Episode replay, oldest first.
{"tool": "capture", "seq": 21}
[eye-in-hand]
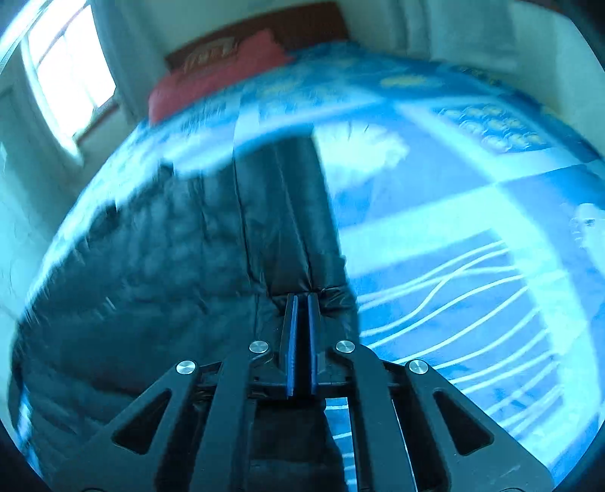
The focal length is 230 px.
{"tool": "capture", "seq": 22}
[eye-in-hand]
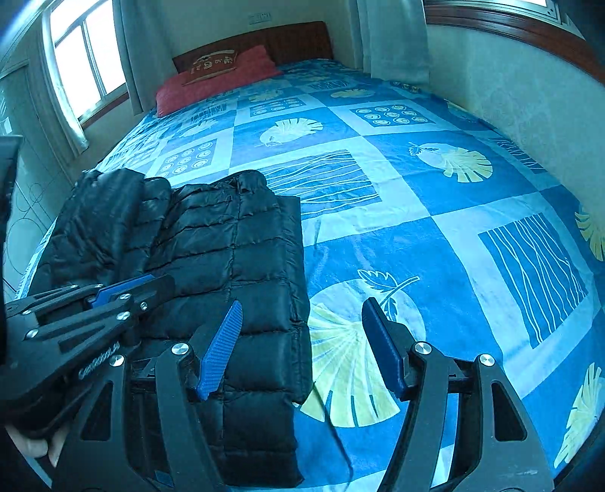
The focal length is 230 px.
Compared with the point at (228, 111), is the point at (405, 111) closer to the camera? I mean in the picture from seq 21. yes
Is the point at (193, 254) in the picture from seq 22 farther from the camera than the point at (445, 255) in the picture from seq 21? yes
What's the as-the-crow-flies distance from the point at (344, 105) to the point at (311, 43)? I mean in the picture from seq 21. roughly 1.24 m
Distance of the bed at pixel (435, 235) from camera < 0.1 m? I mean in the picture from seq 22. no
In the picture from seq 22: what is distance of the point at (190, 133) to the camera roughly 0.61 m
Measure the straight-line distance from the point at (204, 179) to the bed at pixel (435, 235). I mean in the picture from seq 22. roughly 0.38 m
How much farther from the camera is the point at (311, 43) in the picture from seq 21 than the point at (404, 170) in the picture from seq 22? 0.74 m
